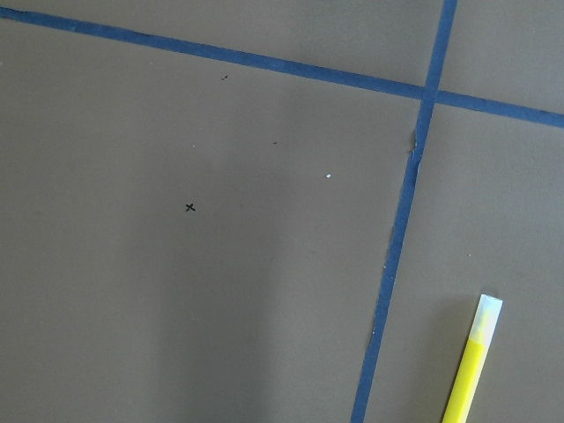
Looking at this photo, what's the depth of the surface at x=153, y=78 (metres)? 0.326 metres
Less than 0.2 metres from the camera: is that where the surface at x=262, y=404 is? no
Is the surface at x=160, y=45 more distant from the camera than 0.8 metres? no
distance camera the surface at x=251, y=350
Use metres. 0.329 metres
